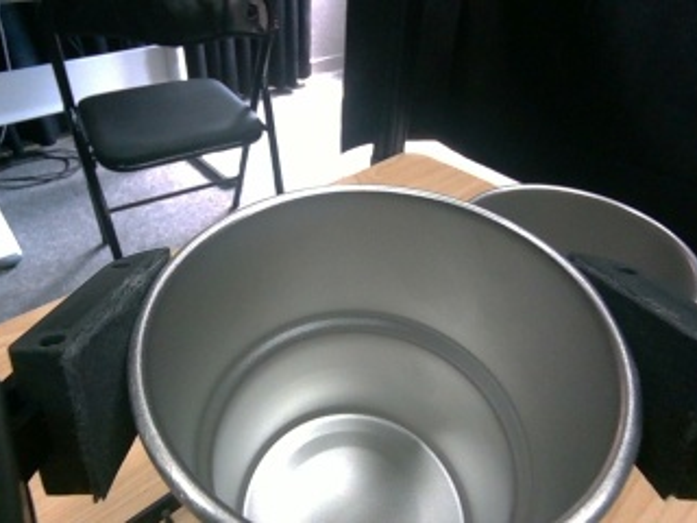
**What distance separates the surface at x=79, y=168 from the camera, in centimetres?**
The surface at x=79, y=168 sits about 169.7 cm away.

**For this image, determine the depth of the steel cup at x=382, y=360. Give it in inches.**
Roughly 4.5 in.

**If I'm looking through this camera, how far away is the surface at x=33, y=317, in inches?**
Roughly 13.4 in.

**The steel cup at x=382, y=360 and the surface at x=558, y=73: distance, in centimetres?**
I'd say 123.1 cm.

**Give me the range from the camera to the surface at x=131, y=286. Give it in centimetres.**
It's 7.8 cm away.

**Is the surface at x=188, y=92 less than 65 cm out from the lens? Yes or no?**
no

